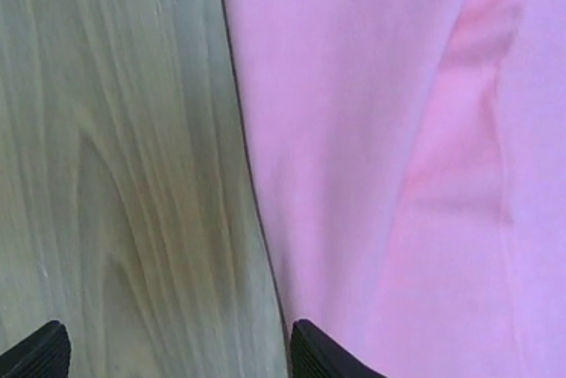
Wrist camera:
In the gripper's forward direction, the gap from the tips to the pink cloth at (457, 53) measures 0.104 meters.
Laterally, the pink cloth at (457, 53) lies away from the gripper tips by 0.095 meters right.
